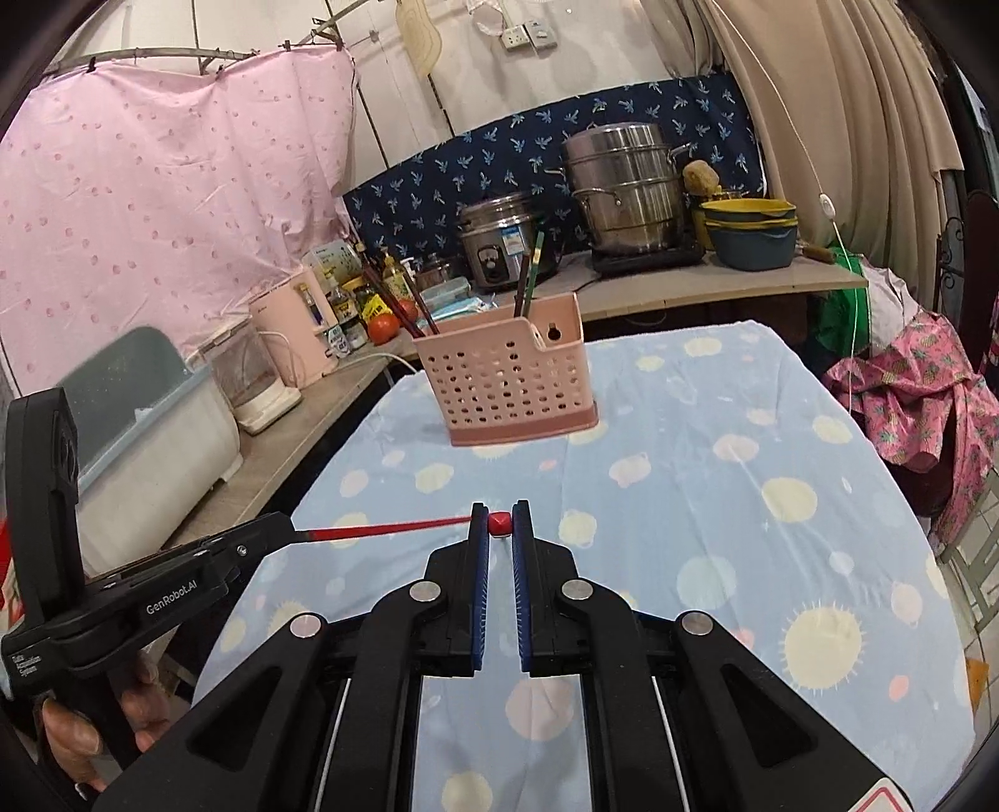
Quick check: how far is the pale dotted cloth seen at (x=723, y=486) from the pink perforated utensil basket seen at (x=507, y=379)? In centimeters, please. roughly 24.6 centimeters
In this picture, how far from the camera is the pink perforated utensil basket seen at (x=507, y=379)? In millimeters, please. roughly 420 millimeters
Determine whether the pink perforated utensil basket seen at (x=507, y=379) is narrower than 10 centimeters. nope
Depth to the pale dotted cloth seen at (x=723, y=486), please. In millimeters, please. roughly 297 millimeters
